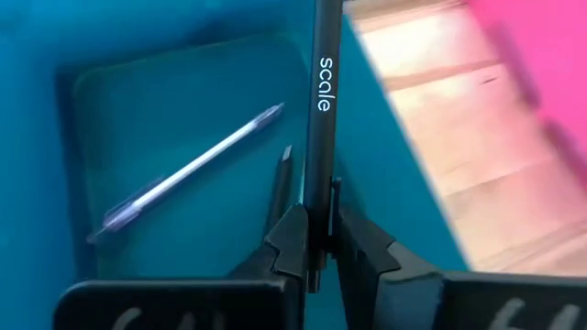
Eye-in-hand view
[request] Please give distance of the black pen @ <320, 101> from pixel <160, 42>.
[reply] About 17.4cm.
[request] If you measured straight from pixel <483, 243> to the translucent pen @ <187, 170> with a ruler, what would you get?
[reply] About 20.6cm.
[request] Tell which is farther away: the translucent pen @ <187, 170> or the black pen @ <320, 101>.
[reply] The translucent pen.
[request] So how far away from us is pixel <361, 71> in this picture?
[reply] About 16.6cm.
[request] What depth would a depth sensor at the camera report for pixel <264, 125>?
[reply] About 21.4cm.
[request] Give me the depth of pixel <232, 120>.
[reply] About 21.3cm.
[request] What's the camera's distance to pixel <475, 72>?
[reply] About 24.9cm.
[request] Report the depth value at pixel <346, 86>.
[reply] About 18.7cm.
